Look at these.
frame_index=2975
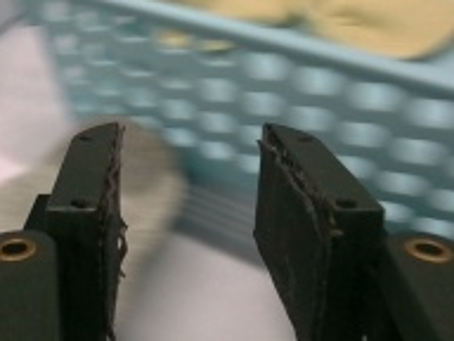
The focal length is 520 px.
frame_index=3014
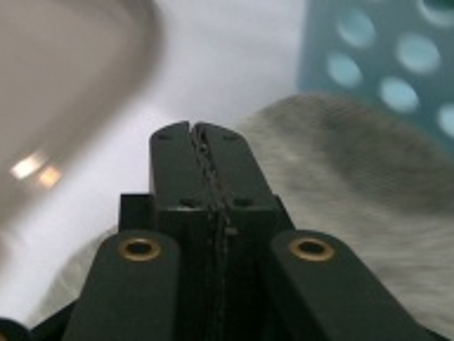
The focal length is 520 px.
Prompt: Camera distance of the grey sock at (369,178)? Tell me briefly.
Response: It's about 11.9 cm away.

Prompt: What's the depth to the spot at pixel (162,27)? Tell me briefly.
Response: The spot at pixel (162,27) sits about 17.6 cm away.

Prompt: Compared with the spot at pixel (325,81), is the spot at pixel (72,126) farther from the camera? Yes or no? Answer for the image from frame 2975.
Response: yes

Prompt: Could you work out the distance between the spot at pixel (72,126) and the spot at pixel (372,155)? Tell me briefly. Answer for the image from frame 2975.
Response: That's roughly 13.0 cm.

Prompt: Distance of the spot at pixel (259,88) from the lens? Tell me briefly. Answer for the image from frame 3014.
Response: 16.4 cm or so.

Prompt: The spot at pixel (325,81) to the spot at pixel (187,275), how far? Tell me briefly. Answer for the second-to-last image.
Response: Looks like 8.3 cm.

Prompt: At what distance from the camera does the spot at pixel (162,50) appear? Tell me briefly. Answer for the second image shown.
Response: Maybe 17.1 cm.

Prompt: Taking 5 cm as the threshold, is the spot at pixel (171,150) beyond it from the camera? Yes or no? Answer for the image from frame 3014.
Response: yes

